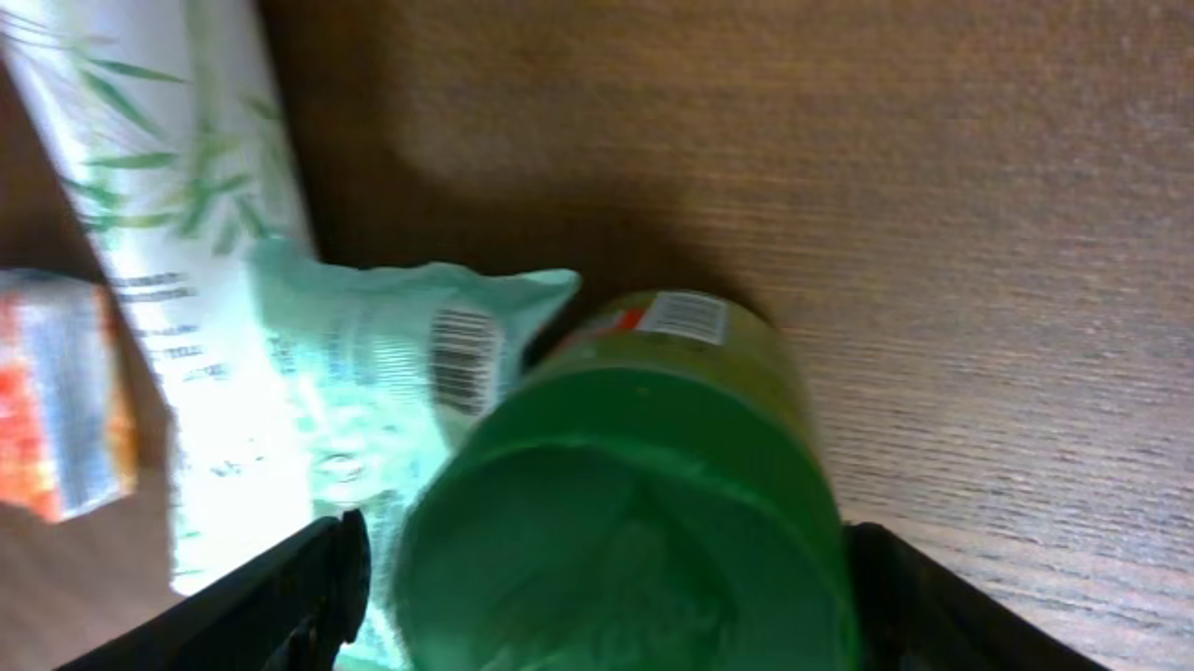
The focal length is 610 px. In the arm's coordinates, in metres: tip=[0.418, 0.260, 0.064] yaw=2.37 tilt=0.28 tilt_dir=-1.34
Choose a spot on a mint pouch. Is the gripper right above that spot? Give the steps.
Mint pouch: pixel (402, 366)
Where the gripper would land: (590, 555)
Error right in the image ≈ -0.048 m
Error up in the image ≈ 0.018 m
Image right, in the arm's axes = (cos(yaw), sin(yaw)) = (cos(2.37), sin(2.37)) = (-0.717, 0.697)
Image up, in the arm's axes = (-sin(yaw), cos(yaw)) = (-0.697, -0.717)
Move = error right × image right + error up × image up = -0.048 × (-0.717, 0.697) + 0.018 × (-0.697, -0.717) = (0.022, -0.046) m
New position = tip + move = (0.418, 0.260) + (0.022, -0.046) = (0.440, 0.214) m
Distance to move = √(0.022² + (-0.046)²) = 0.051 m
Lined up (within 0.02 m)? 0.051 ≥ 0.02, so no
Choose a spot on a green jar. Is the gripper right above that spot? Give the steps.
Green jar: pixel (625, 504)
Where the gripper would land: (590, 555)
Error right in the image ≈ 0.007 m
Error up in the image ≈ 0.020 m
Image right, in the arm's axes = (cos(yaw), sin(yaw)) = (cos(2.37), sin(2.37)) = (-0.717, 0.697)
Image up, in the arm's axes = (-sin(yaw), cos(yaw)) = (-0.697, -0.717)
Move = error right × image right + error up × image up = 0.007 × (-0.717, 0.697) + 0.020 × (-0.697, -0.717) = (-0.019, -0.009) m
New position = tip + move = (0.418, 0.260) + (-0.019, -0.009) = (0.399, 0.251) m
Distance to move = √((-0.019)² + (-0.009)²) = 0.021 m
Lined up (within 0.02 m)? 0.021 ≥ 0.02, so no
